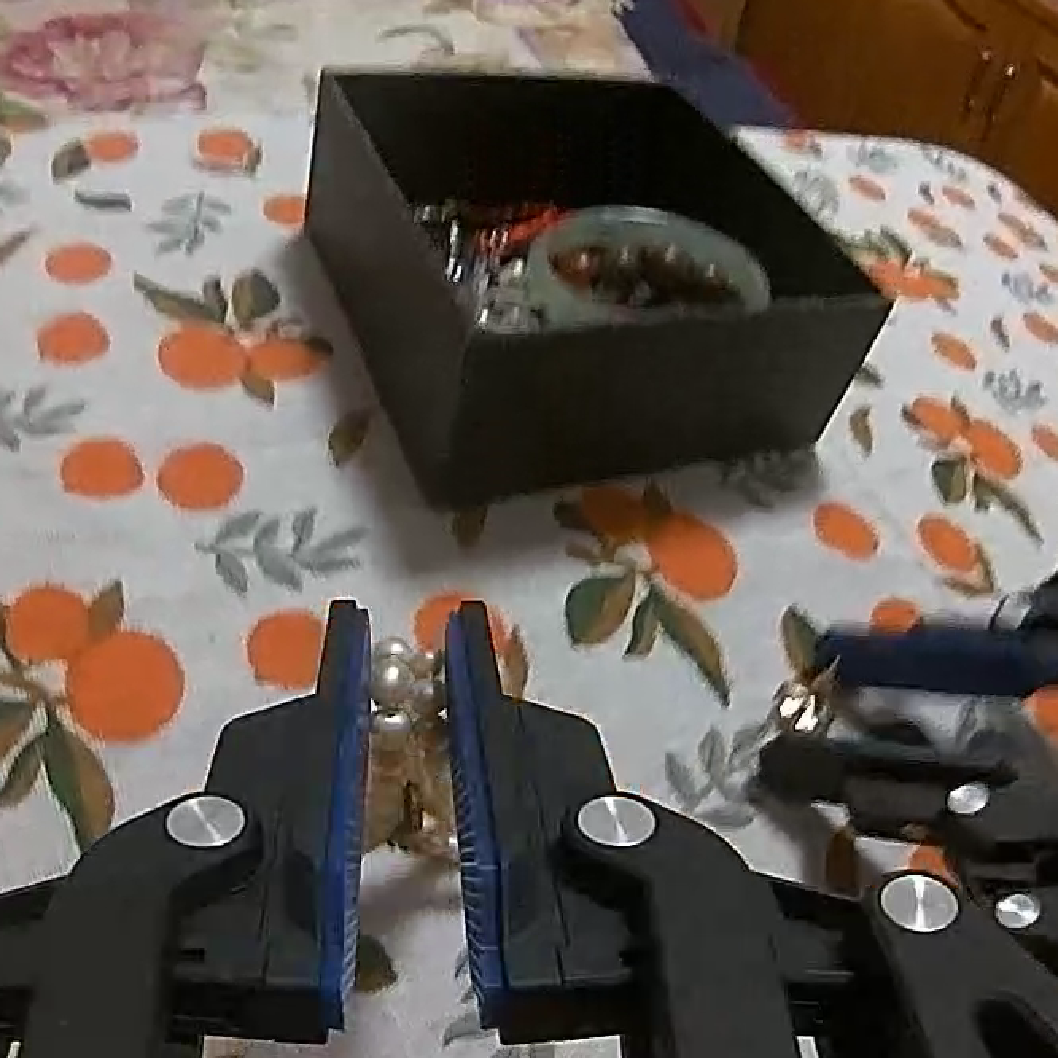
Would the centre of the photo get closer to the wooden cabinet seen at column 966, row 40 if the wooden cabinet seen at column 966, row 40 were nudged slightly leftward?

Yes.

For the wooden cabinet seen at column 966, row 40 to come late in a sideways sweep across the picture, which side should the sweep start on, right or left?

Left.

